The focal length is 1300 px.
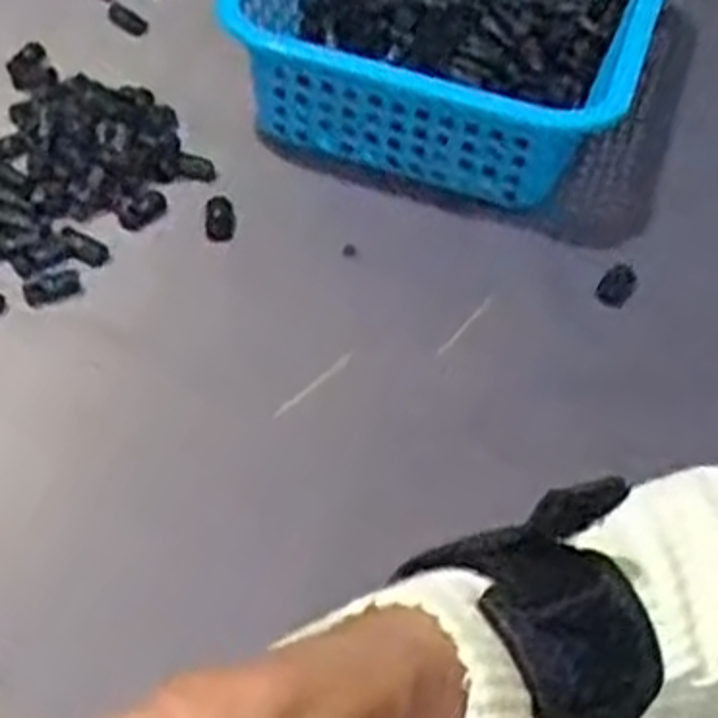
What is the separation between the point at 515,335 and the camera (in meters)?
0.67

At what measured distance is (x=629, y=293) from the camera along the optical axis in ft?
2.26

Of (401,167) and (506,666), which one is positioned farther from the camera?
(401,167)

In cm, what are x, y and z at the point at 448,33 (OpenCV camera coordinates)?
(5.2, -19.0, 77.0)

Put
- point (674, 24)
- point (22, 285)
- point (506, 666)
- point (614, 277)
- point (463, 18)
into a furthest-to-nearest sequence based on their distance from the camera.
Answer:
point (674, 24)
point (463, 18)
point (614, 277)
point (22, 285)
point (506, 666)

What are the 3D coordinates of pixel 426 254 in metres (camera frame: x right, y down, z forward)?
(0.036, -0.055, 0.695)

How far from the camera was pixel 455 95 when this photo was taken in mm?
670

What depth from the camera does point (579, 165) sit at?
0.68 m

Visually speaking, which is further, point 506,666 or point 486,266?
point 486,266

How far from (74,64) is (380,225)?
0.21 meters

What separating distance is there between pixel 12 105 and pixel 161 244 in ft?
0.47

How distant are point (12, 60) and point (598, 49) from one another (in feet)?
1.10

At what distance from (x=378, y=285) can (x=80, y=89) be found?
207 millimetres

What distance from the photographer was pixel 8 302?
0.61 m

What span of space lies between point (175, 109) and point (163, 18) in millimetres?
93

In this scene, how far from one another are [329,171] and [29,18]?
0.702ft

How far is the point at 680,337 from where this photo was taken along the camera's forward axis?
0.71 metres

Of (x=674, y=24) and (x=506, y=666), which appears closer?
(x=506, y=666)

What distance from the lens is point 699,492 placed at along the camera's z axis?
313 mm

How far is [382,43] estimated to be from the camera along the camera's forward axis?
771 mm

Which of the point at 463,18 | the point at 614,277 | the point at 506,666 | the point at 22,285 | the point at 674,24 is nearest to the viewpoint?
the point at 506,666

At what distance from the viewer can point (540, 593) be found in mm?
263

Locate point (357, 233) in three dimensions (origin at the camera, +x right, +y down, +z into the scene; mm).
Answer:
(-1, -67, 694)
